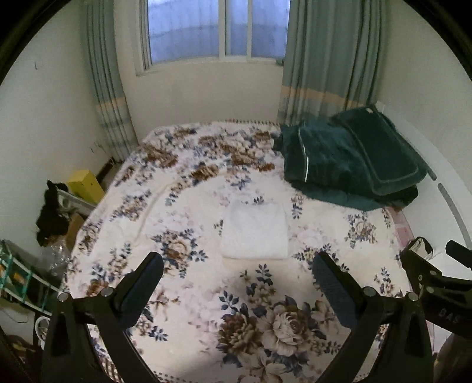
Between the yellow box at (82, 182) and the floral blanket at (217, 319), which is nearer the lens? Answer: The floral blanket.
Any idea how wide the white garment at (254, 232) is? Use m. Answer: Roughly 0.251 m.
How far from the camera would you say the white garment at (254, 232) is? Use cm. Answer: Roughly 67.9 cm.
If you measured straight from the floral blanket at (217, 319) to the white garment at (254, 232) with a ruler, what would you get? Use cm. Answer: Roughly 34.8 cm.
